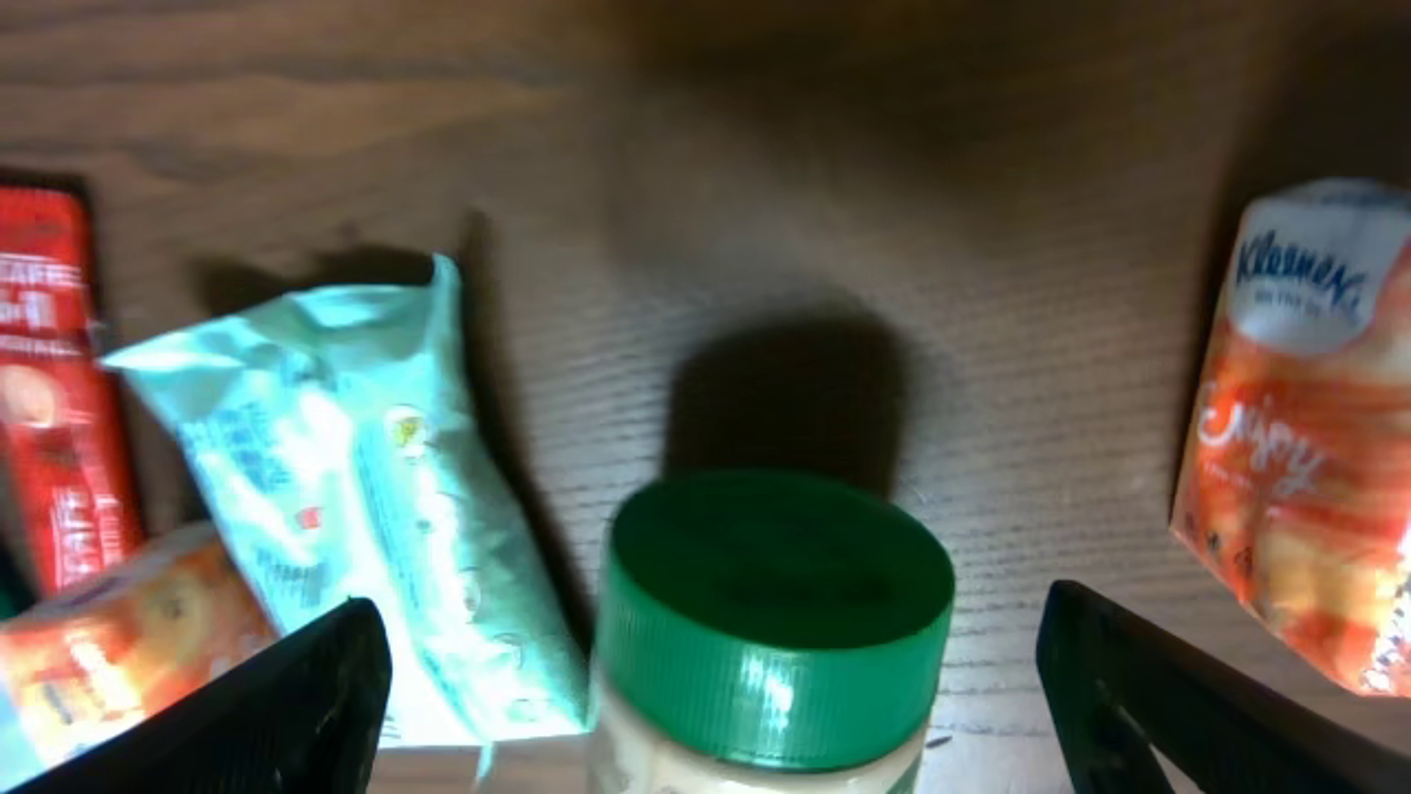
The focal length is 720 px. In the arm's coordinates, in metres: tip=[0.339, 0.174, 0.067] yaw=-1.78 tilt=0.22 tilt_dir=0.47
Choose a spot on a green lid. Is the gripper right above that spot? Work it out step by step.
Green lid: pixel (781, 583)
Spot straight below the gripper: (726, 536)
Gap right in the image ≈ 0.011 m
Gap up in the image ≈ -0.005 m
Image right, in the arm's axes = (cos(yaw), sin(yaw)) = (cos(-1.78), sin(-1.78)) = (-0.208, -0.978)
Image up, in the arm's axes = (-sin(yaw), cos(yaw)) = (0.978, -0.208)
Move = gap right * image right + gap up * image up = 0.011 * (-0.208, -0.978) + (-0.005) * (0.978, -0.208) = (-0.007, -0.010) m
Target = tip + move = (0.339, 0.174) + (-0.007, -0.010) = (0.332, 0.164) m
Length of the move = sqrt((-0.007)^2 + (-0.010)^2) = 0.012 m
Lined up (within 0.02 m)? 0.012 < 0.02, so yes
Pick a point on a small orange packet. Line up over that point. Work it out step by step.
Small orange packet: pixel (1290, 514)
Spot straight below the gripper: (726, 536)
Gap right in the image ≈ 0.095 m
Gap up in the image ≈ 0.008 m
Image right, in the arm's axes = (cos(yaw), sin(yaw)) = (cos(-1.78), sin(-1.78)) = (-0.208, -0.978)
Image up, in the arm's axes = (-sin(yaw), cos(yaw)) = (0.978, -0.208)
Move = gap right * image right + gap up * image up = 0.095 * (-0.208, -0.978) + 0.008 * (0.978, -0.208) = (-0.012, -0.095) m
Target = tip + move = (0.339, 0.174) + (-0.012, -0.095) = (0.327, 0.079) m
Length of the move = sqrt((-0.012)^2 + (-0.095)^2) = 0.096 m
Lined up already (within 0.02 m)? 0.096 >= 0.02, so no
